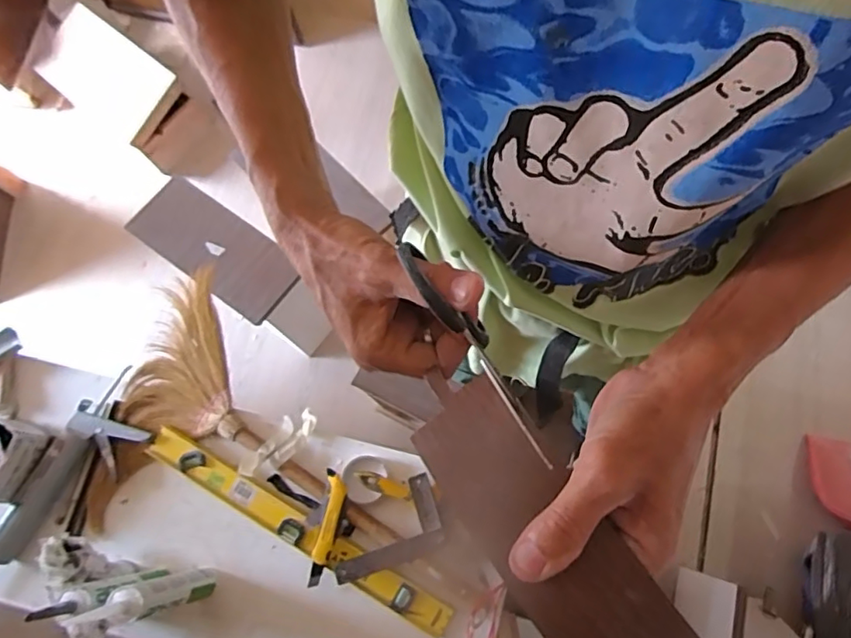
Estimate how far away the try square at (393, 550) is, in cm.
92.4
